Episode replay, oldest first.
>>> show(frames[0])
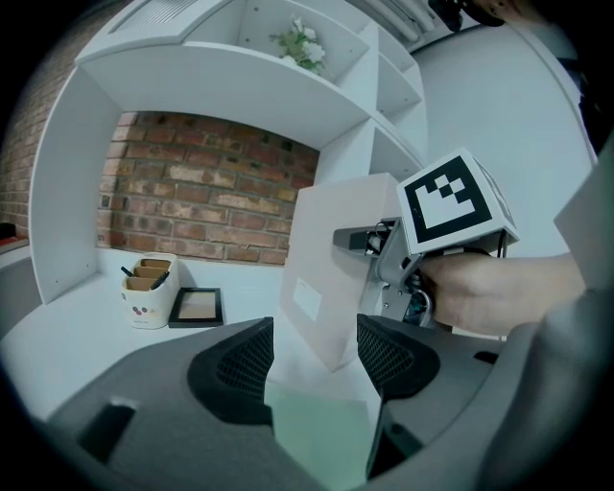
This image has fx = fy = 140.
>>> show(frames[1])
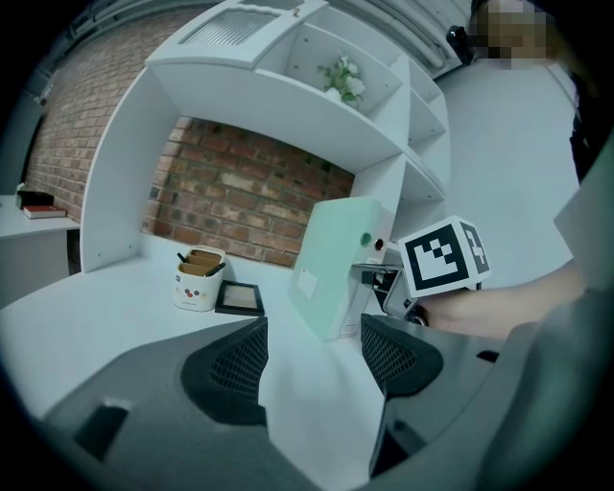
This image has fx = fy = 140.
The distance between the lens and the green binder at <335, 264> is 317 mm.
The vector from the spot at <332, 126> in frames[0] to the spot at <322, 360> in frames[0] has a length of 528 mm.
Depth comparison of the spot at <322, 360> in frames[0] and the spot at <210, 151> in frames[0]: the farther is the spot at <210, 151> in frames[0].
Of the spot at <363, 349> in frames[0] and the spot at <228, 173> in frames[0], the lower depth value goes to the spot at <363, 349> in frames[0].
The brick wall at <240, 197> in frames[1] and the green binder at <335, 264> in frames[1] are 412 mm apart.
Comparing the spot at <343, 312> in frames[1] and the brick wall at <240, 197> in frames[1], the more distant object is the brick wall at <240, 197> in frames[1].
